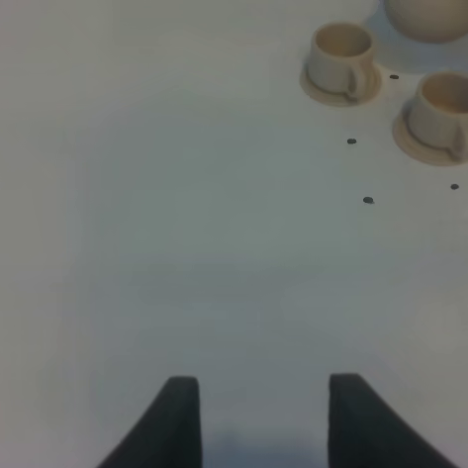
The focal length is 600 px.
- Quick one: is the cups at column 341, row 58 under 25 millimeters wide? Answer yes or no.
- No
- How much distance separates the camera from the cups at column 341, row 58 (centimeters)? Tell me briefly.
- From the lens, the cups at column 341, row 58 is about 45.5 centimeters away.
